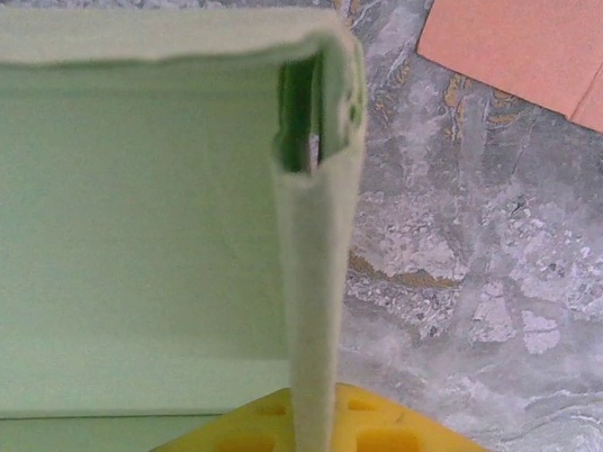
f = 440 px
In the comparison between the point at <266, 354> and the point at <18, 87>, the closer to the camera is the point at <18, 87>.
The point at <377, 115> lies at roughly 108 millimeters from the camera.
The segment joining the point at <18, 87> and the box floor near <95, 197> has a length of 24 millimeters.
